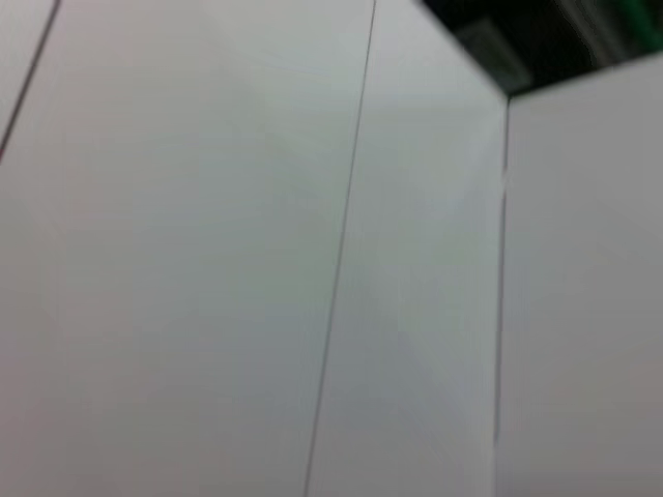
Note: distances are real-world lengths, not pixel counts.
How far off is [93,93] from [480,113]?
71.2 centimetres

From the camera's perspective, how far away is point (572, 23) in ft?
7.973

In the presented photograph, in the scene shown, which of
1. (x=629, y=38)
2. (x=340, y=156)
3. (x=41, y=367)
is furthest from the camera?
(x=629, y=38)

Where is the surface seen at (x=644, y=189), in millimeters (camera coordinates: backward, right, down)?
(-951, 478, -93)

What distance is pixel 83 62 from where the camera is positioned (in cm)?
54.4

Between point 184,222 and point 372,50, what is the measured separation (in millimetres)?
424

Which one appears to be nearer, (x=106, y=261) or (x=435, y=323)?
(x=106, y=261)

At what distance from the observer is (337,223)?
2.466 ft

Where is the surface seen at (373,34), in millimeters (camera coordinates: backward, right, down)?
(-882, 68, -303)

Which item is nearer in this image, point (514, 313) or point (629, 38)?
point (514, 313)

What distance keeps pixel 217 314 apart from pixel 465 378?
43.5cm

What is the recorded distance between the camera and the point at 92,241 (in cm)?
52.1

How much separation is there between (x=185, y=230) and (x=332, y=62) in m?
0.336

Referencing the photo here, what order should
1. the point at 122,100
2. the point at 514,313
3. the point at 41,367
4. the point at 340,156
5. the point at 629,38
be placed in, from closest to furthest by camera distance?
the point at 41,367 < the point at 122,100 < the point at 340,156 < the point at 514,313 < the point at 629,38

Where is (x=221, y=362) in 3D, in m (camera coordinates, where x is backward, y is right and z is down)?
(-0.592, -0.097, 0.104)

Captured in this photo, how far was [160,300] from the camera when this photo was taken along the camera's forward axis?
0.557 meters

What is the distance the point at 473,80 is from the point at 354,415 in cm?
64.6

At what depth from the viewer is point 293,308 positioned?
67.3 cm

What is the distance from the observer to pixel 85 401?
493 mm

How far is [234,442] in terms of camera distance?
586 millimetres

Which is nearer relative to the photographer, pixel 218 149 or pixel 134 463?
pixel 134 463

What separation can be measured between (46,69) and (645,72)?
0.917 metres

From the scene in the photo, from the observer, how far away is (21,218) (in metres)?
0.483
